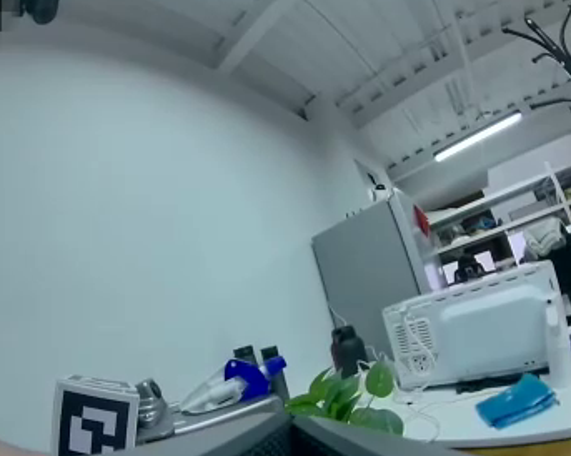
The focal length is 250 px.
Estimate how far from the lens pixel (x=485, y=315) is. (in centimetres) About 46.3 cm.
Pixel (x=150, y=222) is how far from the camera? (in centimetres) About 83.1 cm.
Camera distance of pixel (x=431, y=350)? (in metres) About 0.534 m.
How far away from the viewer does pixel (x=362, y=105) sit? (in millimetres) About 2375 mm.
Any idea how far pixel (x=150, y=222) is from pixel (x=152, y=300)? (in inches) About 11.0 in.
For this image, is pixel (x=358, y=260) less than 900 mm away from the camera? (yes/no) No.
